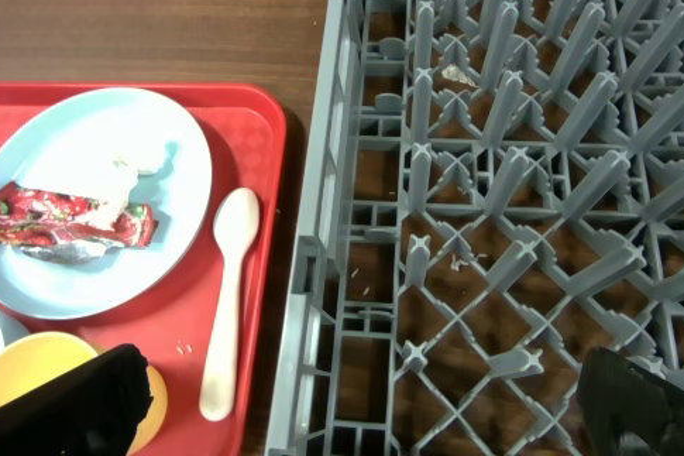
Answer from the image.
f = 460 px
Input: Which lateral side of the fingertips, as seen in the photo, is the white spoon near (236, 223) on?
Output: left
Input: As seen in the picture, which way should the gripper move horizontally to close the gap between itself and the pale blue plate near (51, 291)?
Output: left
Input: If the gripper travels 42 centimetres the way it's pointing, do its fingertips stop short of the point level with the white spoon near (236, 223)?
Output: No.
